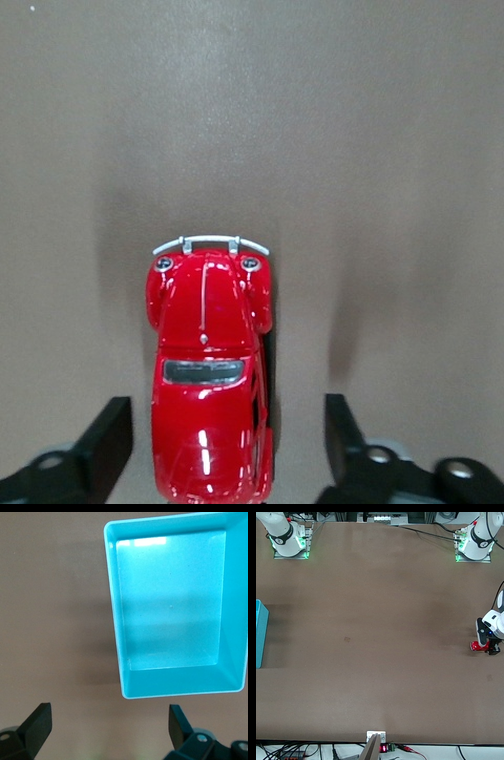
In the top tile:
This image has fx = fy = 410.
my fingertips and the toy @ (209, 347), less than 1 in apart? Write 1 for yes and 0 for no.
0
